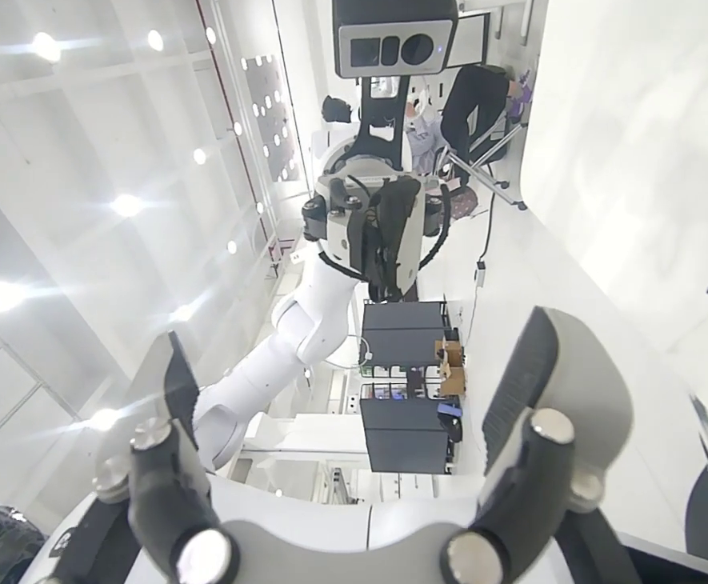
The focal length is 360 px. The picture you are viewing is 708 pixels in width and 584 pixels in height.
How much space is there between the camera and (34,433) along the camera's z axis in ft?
12.765

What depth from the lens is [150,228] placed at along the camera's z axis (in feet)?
16.569

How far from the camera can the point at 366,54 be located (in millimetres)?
210

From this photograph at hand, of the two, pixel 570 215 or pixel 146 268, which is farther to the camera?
pixel 146 268

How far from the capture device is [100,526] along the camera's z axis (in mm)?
69

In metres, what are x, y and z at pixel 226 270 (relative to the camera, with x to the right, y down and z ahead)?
(-2.296, -0.352, 6.362)

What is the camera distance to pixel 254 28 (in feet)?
20.320

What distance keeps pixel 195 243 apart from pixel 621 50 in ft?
20.059

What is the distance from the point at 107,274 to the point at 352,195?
5383mm

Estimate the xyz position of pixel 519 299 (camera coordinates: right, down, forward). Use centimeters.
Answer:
(123.6, 7.0, 269.7)

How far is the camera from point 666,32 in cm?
29.3

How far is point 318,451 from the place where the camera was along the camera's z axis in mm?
5549

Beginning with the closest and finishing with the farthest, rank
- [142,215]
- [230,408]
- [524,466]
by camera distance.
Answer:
[524,466]
[230,408]
[142,215]

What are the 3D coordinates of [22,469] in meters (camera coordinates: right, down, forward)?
(-3.699, 1.984, 3.771)

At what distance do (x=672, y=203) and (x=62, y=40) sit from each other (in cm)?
607.3

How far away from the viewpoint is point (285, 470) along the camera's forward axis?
601.1 centimetres

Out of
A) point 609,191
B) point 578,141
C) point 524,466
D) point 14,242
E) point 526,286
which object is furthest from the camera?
point 14,242

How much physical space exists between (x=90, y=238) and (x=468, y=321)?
15.915ft

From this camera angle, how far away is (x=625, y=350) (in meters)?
1.457

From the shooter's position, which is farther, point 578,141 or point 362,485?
point 362,485

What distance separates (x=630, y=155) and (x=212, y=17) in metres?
7.681

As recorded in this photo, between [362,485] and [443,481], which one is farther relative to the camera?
[362,485]

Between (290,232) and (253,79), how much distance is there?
277.7cm
